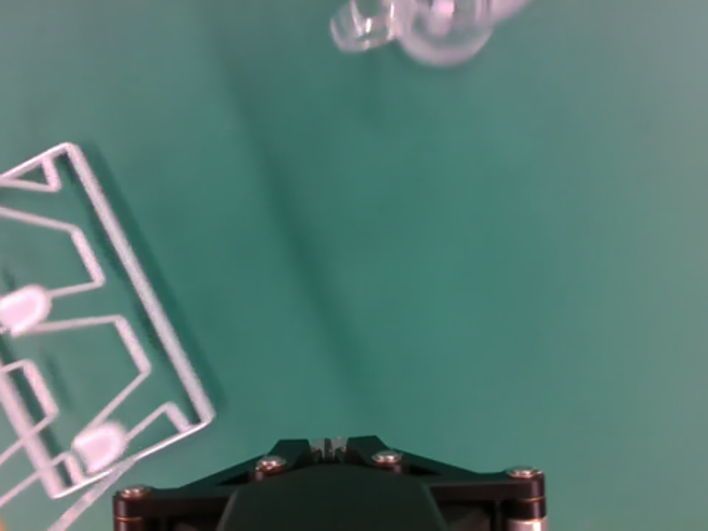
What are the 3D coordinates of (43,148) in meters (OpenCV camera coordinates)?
(-0.231, -0.087, 0.492)

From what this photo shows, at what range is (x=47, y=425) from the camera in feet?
1.631

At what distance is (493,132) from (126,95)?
0.269 meters

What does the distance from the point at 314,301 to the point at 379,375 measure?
0.240 ft

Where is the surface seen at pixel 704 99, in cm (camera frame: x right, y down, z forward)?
(24.6, -11.7, 47.9)

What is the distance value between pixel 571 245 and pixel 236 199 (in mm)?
246

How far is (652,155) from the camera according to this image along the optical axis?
1.581ft

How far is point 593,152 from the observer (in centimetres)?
48.3

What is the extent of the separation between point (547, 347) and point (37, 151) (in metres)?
0.404

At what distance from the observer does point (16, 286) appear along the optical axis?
495 mm

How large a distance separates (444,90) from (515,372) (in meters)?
0.211

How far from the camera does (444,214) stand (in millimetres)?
488

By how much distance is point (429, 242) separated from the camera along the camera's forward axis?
489 mm

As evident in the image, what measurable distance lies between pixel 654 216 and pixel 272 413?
0.313m

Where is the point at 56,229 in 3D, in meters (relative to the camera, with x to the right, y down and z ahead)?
(-0.222, -0.027, 0.493)

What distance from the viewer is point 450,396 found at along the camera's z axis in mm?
495

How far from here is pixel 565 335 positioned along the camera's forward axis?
491 millimetres

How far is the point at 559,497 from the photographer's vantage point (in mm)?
499
